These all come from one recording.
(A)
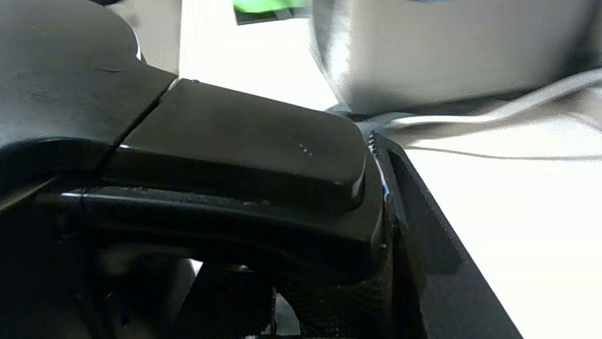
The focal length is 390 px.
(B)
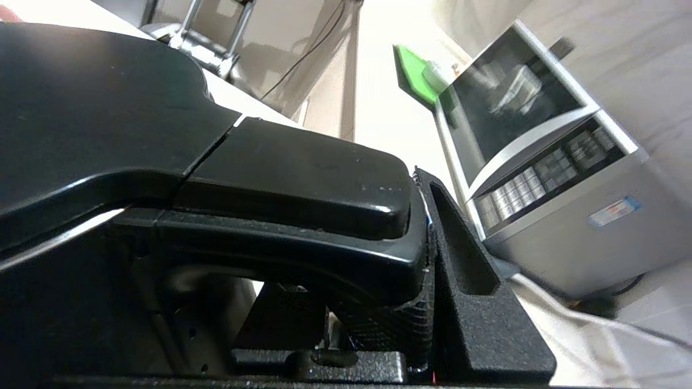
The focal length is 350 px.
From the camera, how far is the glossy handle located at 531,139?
59.8 cm from the camera.
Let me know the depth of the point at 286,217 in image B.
I'd estimate 6.6 cm.
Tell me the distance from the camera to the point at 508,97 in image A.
Its depth is about 61.6 cm.
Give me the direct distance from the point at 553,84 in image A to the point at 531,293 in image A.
The distance is about 39.3 cm.
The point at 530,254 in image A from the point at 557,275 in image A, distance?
My estimate is 3.1 cm.
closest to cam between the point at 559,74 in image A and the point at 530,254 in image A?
It's the point at 530,254 in image A.
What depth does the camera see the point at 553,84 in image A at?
61.6 cm or so.
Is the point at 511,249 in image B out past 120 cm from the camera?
no
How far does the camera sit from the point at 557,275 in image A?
Approximately 39.2 cm.
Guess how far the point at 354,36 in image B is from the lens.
I'd say 111.7 cm.
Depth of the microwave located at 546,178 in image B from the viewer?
Maybe 56.7 cm.
